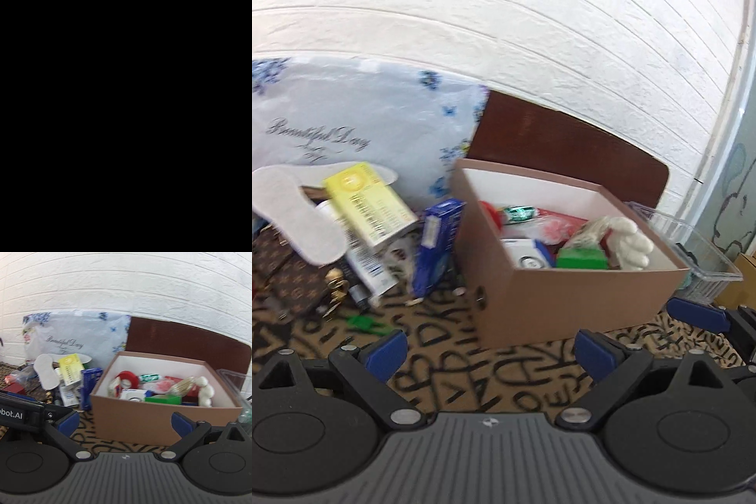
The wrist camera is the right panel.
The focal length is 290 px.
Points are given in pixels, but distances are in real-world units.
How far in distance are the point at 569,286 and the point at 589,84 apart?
16.50 inches

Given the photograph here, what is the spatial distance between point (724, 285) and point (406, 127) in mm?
704

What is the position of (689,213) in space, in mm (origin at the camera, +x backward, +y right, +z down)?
(-775, 589, -127)

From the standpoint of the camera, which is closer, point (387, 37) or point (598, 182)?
point (387, 37)

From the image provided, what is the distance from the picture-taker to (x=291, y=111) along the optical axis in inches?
11.82

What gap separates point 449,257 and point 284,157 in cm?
31.2

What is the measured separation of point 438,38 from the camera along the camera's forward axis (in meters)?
0.344

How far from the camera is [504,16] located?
13.85 inches

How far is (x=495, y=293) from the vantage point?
271 mm

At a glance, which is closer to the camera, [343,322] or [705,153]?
[343,322]

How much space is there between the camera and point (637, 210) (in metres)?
0.499

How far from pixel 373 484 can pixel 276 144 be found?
478 millimetres

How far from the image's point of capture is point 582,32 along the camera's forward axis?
0.402 metres

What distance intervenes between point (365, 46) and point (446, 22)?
5.01 inches

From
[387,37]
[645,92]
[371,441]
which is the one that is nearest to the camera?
[371,441]

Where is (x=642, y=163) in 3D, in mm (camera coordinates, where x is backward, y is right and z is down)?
(-564, 305, -196)

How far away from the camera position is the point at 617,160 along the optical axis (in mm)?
540

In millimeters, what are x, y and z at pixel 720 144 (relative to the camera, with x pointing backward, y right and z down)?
(-654, 668, -334)

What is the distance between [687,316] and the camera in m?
0.204

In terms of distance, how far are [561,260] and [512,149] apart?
22.2 centimetres

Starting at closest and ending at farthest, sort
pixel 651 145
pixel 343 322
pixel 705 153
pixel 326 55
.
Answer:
1. pixel 343 322
2. pixel 326 55
3. pixel 651 145
4. pixel 705 153

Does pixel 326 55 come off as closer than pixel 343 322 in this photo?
No

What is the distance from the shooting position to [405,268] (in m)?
0.335
